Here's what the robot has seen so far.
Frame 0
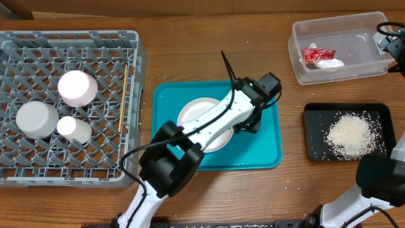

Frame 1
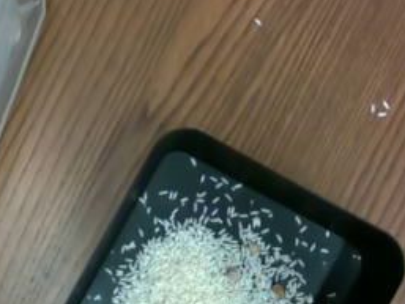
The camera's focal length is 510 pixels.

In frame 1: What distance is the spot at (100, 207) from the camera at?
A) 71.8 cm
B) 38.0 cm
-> B)
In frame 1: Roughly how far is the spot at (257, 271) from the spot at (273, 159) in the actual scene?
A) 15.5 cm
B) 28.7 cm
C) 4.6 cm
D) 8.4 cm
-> D)
